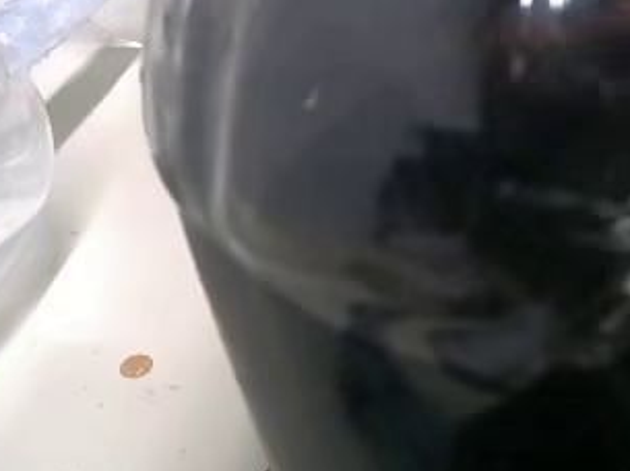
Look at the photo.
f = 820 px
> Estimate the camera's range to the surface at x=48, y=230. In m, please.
0.212 m.
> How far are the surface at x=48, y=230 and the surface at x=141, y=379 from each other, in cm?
5.9 cm.
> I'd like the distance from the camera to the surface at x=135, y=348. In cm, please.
17.8 cm.
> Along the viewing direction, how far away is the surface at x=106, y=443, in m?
0.160 m.
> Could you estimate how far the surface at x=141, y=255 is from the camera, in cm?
20.1 cm.
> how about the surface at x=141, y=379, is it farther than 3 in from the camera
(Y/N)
Y.
